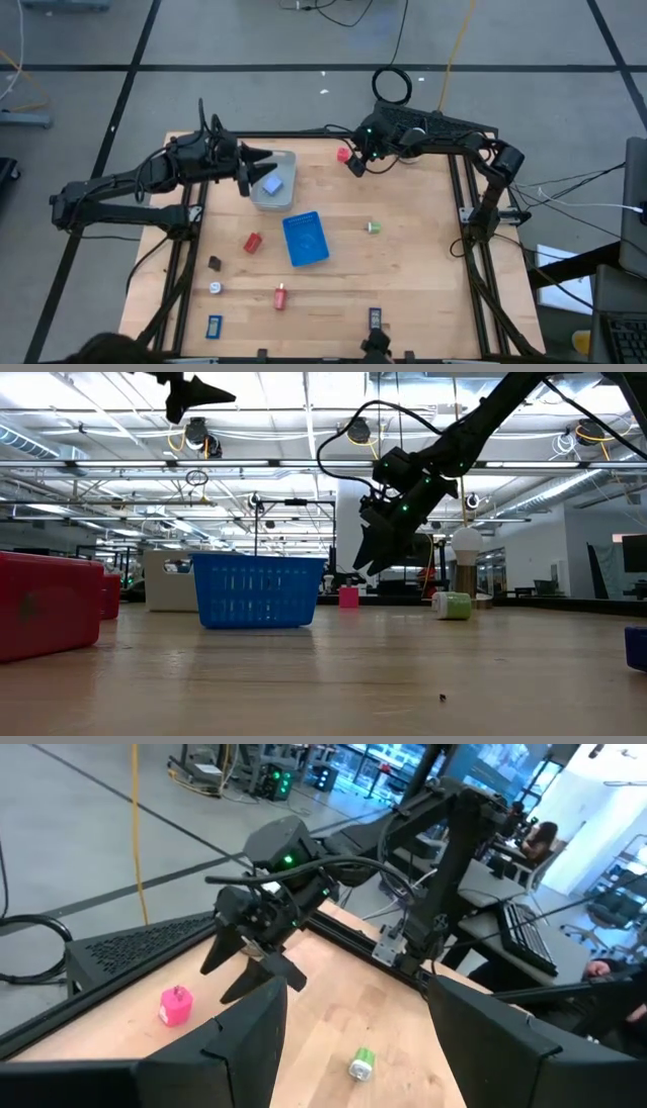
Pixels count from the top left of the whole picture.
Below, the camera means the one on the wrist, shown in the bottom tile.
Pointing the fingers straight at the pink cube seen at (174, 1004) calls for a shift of 20.8cm to the left and 18.1cm down.
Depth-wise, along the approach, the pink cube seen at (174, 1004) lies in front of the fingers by 26.8cm.
